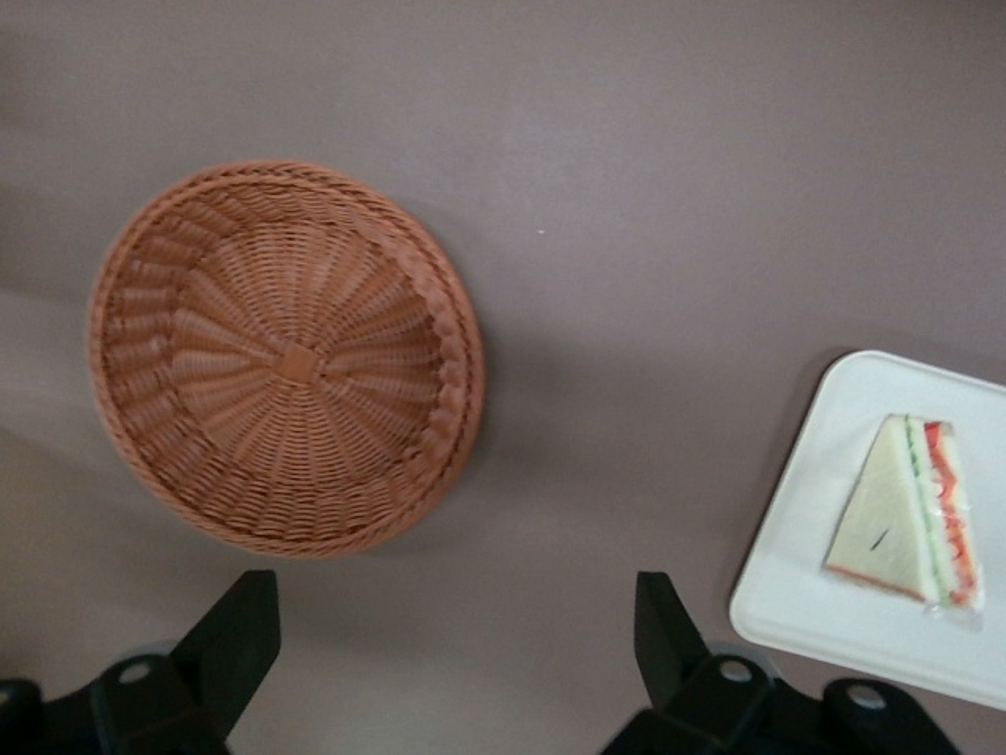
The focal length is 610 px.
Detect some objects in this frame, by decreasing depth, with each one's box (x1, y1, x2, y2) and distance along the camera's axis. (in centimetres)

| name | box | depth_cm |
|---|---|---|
| white tray | [731, 351, 1006, 709] | 52.3 |
| brown wicker basket | [90, 162, 484, 557] | 48.1 |
| sandwich wedge | [825, 415, 982, 609] | 43.6 |

